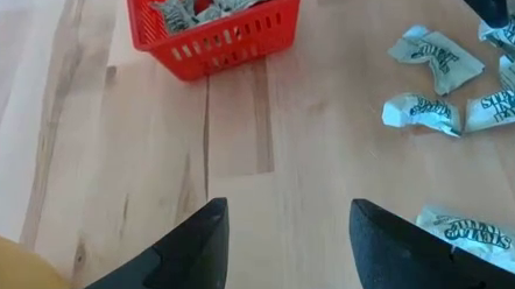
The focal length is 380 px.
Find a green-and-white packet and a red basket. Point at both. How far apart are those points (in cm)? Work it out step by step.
Green-and-white packet: at (422, 47), depth ≈ 25.3 cm
Red basket: at (225, 42), depth ≈ 24.9 cm
Offset in the image plane ≈ 13.2 cm
Depth offset = 25.3 - 24.9 = 0.4 cm
Total distance = √(offset in the image plane² + depth offset²) = √(13.2² + 0.4²) = 13.2 cm
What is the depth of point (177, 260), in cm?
6.9
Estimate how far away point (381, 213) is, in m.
0.094
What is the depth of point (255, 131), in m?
0.255
